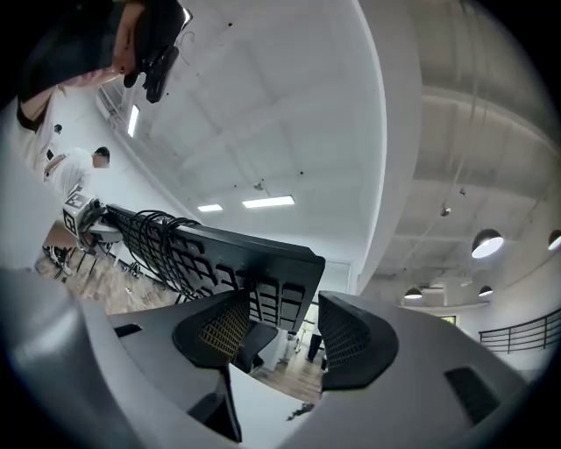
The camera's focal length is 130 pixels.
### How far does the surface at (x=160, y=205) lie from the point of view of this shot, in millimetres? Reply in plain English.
The z-distance from the camera to the surface at (x=160, y=205) is 3744 mm.

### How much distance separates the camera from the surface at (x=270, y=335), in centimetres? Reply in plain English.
From the viewpoint of this photo, the surface at (x=270, y=335) is 129.8 cm away.

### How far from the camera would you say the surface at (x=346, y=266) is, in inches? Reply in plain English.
The depth of the surface at (x=346, y=266) is 99.0 in.

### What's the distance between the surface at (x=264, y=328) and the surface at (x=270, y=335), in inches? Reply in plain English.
distance from the surface at (x=264, y=328) to the surface at (x=270, y=335) is roughly 7.9 in

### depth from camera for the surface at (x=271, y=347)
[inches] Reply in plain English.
The camera is separated from the surface at (x=271, y=347) by 77.4 in.

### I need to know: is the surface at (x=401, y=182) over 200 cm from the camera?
no

